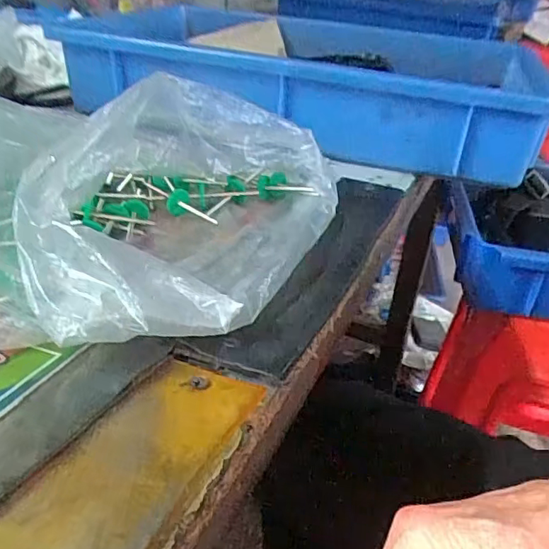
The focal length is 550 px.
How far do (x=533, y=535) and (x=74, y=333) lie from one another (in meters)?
0.18

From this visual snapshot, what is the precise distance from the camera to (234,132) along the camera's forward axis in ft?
1.19

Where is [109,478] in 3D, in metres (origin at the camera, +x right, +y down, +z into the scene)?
(-0.054, 0.067, 0.180)

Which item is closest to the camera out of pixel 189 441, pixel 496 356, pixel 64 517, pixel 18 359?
pixel 64 517

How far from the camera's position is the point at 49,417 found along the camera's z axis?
0.20 m

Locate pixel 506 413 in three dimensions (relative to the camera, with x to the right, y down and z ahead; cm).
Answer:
(24.7, 14.8, 58.1)

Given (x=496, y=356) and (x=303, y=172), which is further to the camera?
(x=496, y=356)

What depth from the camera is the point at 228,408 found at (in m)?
0.21

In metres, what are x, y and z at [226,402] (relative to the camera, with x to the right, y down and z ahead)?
(-0.019, 0.050, 0.215)

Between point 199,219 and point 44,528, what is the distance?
0.711ft

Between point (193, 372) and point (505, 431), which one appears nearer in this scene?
point (193, 372)

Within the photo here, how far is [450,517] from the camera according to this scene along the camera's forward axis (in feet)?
0.68

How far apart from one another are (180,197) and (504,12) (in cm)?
188.1

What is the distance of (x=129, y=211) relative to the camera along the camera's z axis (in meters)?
0.34

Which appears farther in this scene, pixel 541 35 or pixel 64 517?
pixel 541 35

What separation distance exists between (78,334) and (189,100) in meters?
0.19

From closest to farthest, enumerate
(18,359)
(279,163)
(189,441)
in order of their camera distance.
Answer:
(189,441)
(18,359)
(279,163)

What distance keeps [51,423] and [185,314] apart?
0.06 meters

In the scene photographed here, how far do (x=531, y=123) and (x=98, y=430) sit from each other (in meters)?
0.37

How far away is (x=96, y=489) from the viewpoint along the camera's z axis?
0.18 meters

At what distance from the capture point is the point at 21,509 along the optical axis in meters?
0.17

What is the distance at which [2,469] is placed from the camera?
17.8 cm

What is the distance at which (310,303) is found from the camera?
267 millimetres
